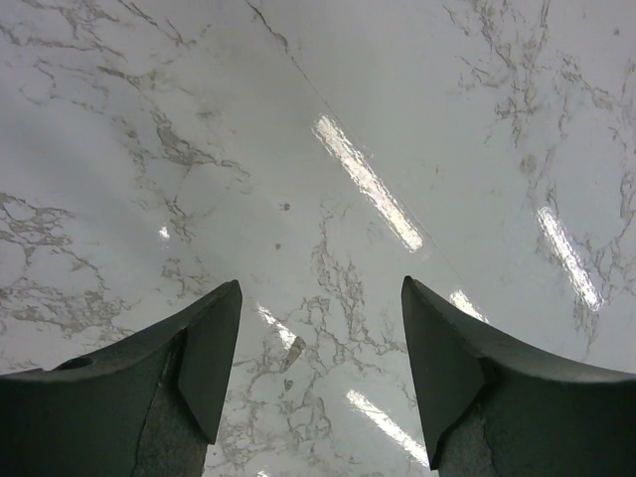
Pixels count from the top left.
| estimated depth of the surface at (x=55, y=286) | 19.2 centimetres. |
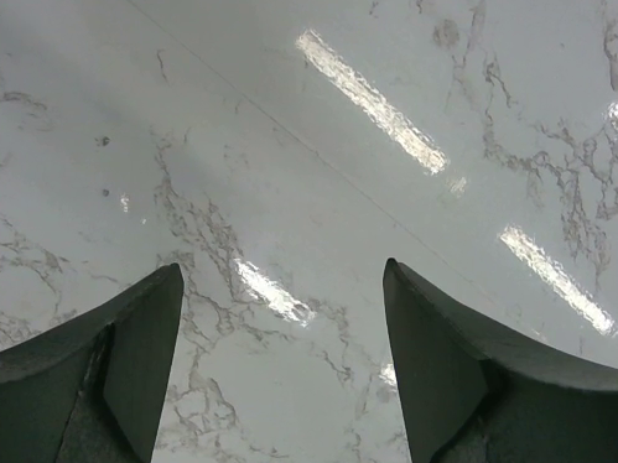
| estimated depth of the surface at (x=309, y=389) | 27.0 centimetres. |
